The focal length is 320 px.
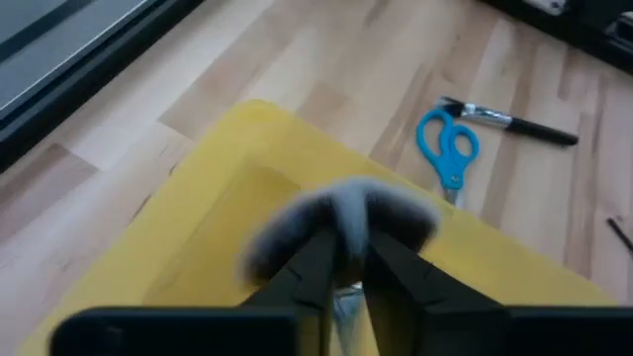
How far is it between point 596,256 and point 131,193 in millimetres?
370

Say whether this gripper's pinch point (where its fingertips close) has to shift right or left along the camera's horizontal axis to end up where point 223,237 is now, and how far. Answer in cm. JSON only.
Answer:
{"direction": "left", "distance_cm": 7.7}

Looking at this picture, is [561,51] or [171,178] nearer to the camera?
[171,178]

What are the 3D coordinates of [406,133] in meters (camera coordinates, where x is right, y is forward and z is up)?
(0.077, 0.284, 0.043)

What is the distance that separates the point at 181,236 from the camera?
0.22 meters

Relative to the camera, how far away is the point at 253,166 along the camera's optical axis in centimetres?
24.6

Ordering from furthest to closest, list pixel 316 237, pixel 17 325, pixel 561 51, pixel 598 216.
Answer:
pixel 561 51
pixel 598 216
pixel 17 325
pixel 316 237

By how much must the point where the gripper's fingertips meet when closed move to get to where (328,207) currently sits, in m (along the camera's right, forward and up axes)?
(-0.007, -0.003, 0.010)

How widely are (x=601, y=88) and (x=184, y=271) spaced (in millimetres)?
459

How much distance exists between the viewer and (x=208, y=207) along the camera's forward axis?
0.23 m

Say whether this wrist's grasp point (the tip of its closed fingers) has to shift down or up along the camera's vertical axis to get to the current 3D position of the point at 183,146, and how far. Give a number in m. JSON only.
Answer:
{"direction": "up", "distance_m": 0.045}

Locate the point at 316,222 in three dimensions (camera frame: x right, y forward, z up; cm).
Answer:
(-0.1, 10.9, -1.4)

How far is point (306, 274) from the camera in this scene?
6.9 centimetres

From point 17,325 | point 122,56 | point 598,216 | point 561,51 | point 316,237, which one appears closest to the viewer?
point 316,237

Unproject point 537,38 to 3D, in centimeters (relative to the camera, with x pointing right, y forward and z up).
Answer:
(25.6, 37.2, 16.8)

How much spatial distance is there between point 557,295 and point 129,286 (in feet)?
1.01

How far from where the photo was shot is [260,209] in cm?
23.4

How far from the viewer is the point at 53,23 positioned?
26.8cm

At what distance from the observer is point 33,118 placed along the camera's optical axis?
0.22 meters

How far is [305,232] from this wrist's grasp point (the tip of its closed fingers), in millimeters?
15

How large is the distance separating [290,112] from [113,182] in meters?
0.14

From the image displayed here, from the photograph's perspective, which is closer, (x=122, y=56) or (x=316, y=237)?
(x=316, y=237)

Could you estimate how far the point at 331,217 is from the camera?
0.11 meters

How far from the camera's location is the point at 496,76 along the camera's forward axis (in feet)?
1.10

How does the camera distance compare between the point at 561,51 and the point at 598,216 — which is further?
the point at 561,51

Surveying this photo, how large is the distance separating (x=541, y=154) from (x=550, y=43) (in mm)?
167
